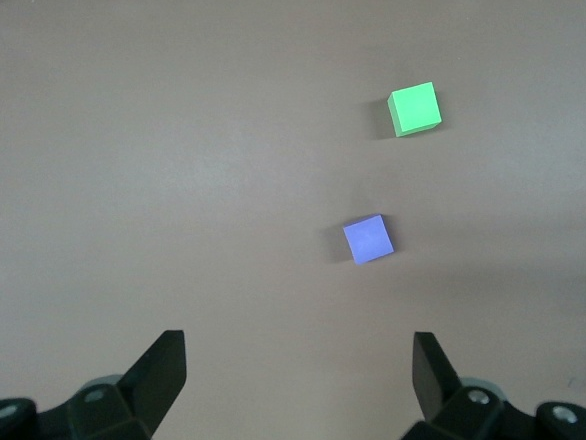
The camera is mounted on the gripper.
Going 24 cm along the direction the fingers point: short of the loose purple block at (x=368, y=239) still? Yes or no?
yes
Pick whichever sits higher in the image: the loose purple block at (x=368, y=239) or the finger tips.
the loose purple block at (x=368, y=239)
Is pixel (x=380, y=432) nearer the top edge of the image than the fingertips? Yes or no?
no
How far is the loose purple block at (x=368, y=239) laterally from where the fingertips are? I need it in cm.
right: 7.7 cm
